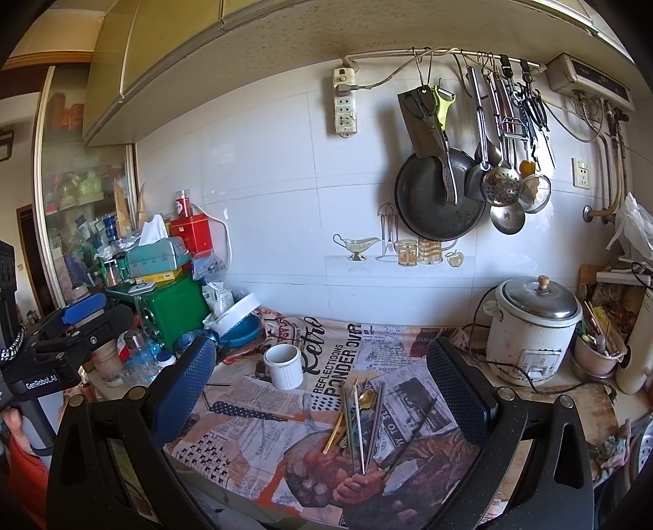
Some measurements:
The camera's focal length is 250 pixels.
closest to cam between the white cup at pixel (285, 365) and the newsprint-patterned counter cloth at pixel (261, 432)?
newsprint-patterned counter cloth
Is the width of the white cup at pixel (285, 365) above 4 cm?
Yes
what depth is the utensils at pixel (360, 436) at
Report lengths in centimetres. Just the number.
41.7
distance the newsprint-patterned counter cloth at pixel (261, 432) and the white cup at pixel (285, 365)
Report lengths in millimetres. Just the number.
169
